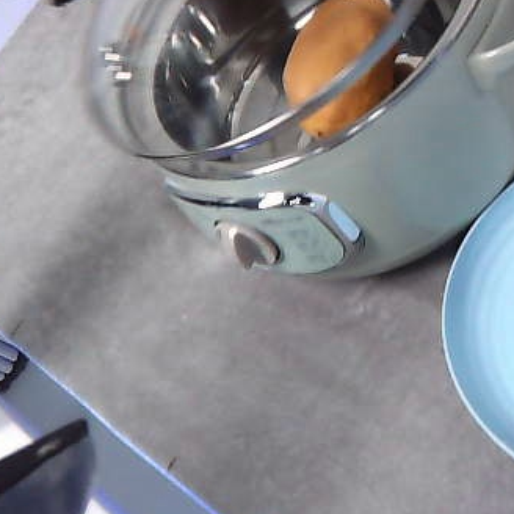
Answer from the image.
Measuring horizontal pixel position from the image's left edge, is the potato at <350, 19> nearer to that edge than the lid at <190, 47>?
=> No
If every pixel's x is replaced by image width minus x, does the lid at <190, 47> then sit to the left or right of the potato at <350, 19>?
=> Right
